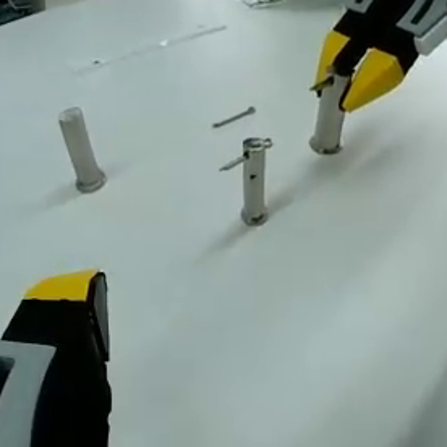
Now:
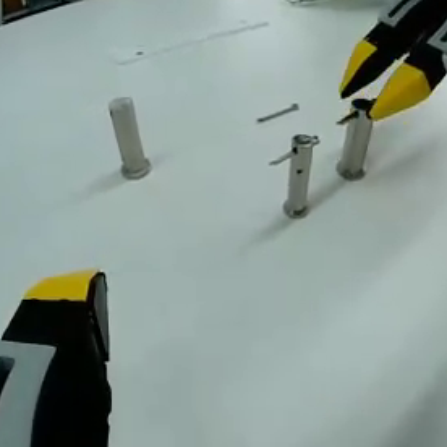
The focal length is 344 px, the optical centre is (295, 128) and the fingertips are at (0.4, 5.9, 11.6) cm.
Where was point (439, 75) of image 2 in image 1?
[411, 58]
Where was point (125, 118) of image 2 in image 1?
[75, 130]
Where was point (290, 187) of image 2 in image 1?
[245, 193]
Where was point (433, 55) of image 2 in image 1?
[404, 38]
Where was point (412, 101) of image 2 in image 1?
[384, 88]
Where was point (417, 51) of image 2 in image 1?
[387, 35]
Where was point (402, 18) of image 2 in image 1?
[372, 2]
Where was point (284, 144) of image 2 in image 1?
[236, 149]
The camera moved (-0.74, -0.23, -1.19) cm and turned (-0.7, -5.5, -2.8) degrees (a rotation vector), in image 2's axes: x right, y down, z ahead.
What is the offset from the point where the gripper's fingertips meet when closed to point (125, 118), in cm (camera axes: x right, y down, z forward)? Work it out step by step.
Match in image 1: (75, 130)
Lens distortion: too large to triangulate
Depth by eye: about 23.3 cm
Right of the camera: about -12.7 cm
Down from the camera: about -0.7 cm
Offset = (right, down, depth) - fingertips = (-12.7, -0.7, 23.3) - (0.4, 5.9, 11.6) = (-13.1, -6.6, 11.7) cm
Between the fingers? no
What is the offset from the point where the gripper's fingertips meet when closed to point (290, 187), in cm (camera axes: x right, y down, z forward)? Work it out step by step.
Match in image 1: (245, 193)
Lens distortion: too large to triangulate
Depth by eye: about 23.0 cm
Right of the camera = (x - centre x) * depth / focal length = (290 - 295) * 23.0 / 344 = -0.3 cm
Down from the camera = (y - centre y) * depth / focal length = (187 - 128) * 23.0 / 344 = 3.9 cm
Offset = (right, down, depth) - fingertips = (-0.3, 3.9, 23.0) - (0.4, 5.9, 11.6) = (-0.7, -2.0, 11.4) cm
Between the fingers? no
